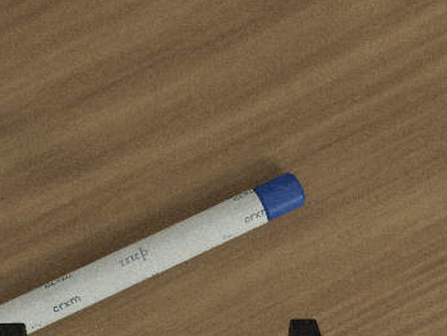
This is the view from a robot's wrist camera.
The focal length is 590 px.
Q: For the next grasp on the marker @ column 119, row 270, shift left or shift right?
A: left
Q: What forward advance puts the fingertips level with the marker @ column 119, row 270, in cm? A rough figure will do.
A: 3 cm
